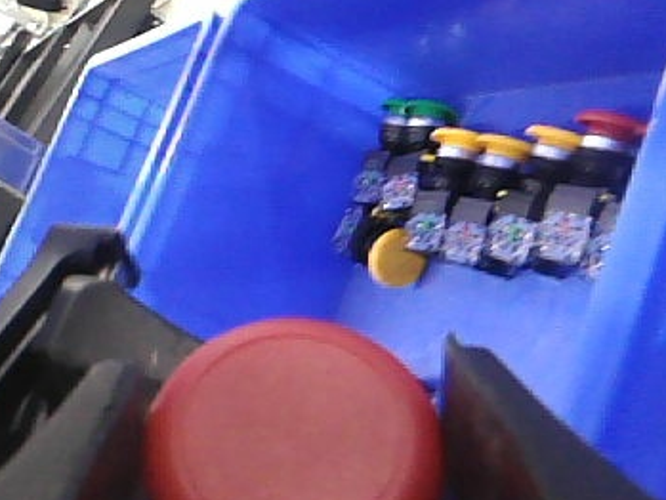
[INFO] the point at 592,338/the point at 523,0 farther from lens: the point at 523,0
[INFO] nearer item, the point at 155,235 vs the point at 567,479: the point at 567,479
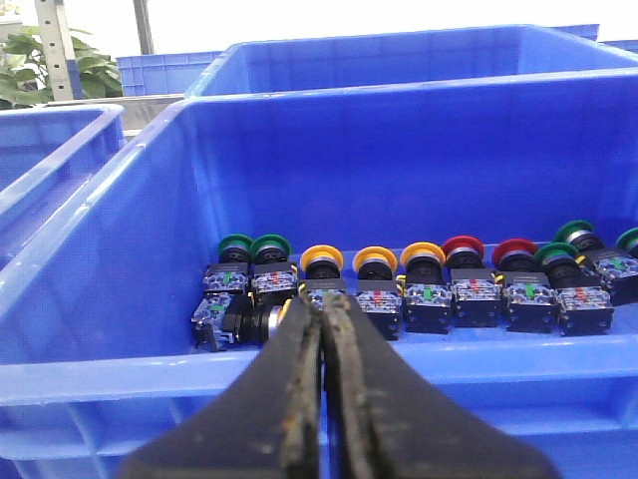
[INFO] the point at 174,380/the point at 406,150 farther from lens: the point at 406,150
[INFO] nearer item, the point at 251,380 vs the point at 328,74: the point at 251,380
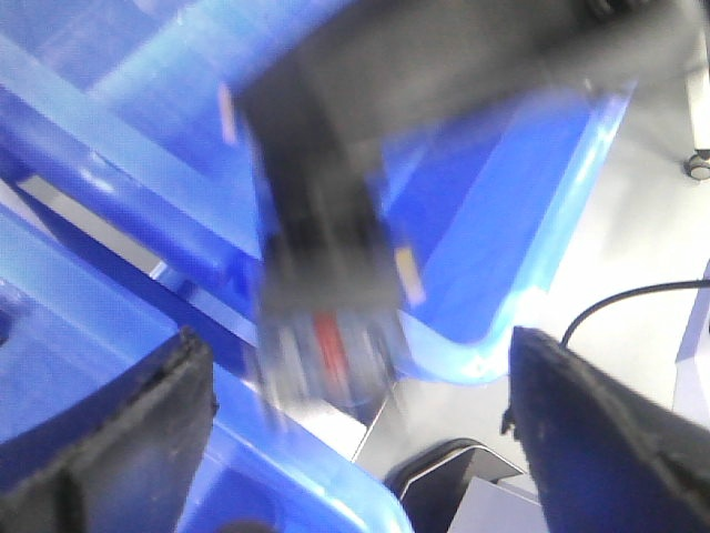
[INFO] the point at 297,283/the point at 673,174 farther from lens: the point at 673,174
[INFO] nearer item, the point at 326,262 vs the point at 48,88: the point at 326,262
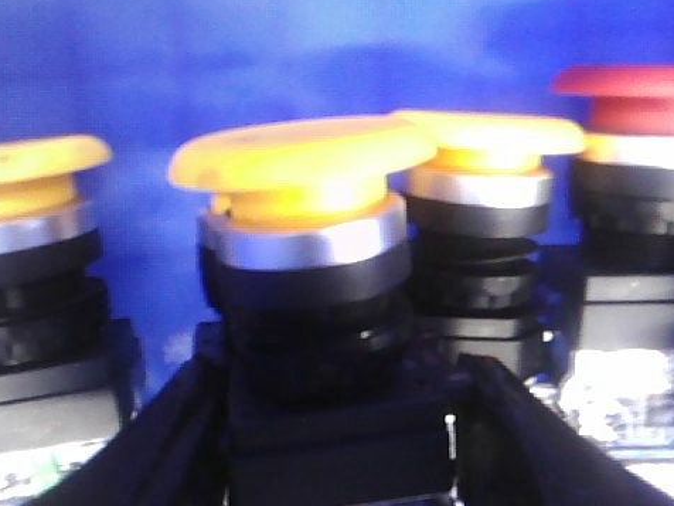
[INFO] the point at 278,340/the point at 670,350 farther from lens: the point at 670,350
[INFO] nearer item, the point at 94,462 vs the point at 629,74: the point at 94,462
